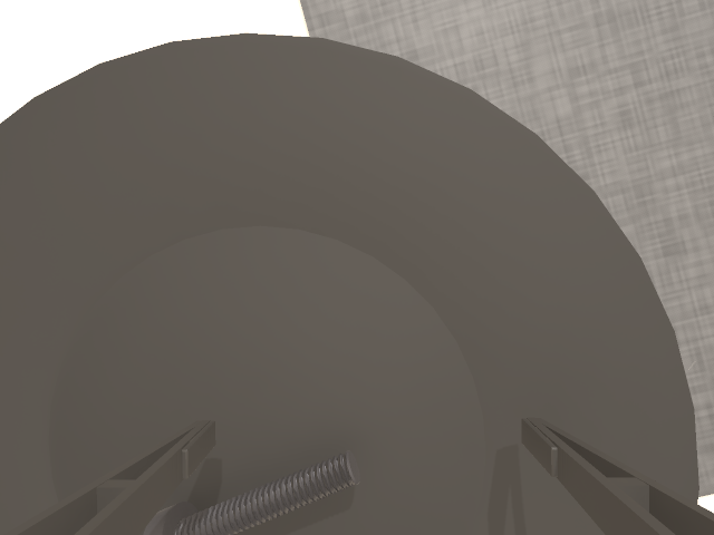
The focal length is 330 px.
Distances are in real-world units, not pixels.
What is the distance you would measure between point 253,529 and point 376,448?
5.2 centimetres

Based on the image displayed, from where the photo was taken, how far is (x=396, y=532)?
113 millimetres

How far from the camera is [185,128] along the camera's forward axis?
10.5 centimetres

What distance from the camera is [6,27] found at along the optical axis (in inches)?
4.78

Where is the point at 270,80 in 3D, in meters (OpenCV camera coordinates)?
(-0.026, -0.057, 0.101)

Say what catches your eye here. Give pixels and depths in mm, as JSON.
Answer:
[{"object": "plate", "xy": [318, 293], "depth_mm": 112}]

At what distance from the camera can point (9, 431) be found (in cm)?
11.5

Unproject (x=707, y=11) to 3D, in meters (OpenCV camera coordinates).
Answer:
(0.114, -0.083, 0.108)

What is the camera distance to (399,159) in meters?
0.102

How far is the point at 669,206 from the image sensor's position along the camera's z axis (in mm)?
110

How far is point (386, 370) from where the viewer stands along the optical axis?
112 millimetres

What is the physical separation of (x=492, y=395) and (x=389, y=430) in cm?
3.6

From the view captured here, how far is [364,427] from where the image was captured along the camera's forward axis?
11.3 cm

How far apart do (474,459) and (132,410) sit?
11.9cm
